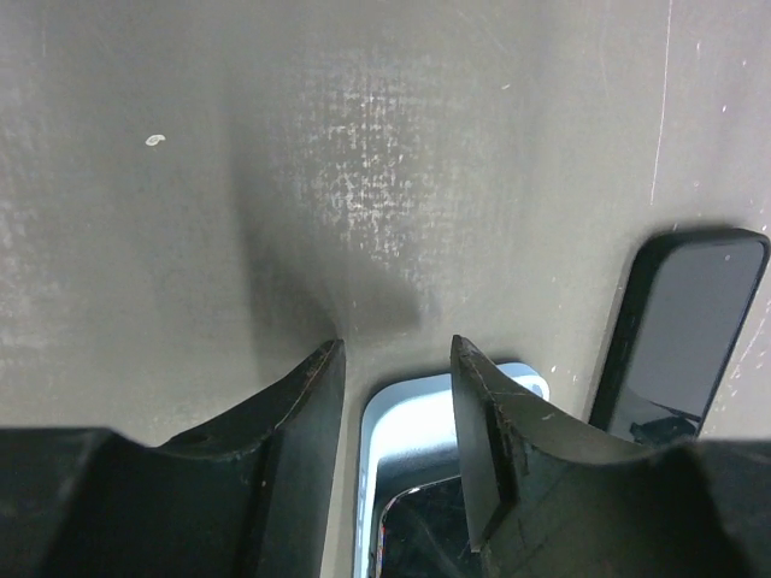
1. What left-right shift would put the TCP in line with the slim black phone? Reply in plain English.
Something like 13 cm to the right.
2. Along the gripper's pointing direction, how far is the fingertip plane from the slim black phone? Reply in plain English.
Still 5 cm.
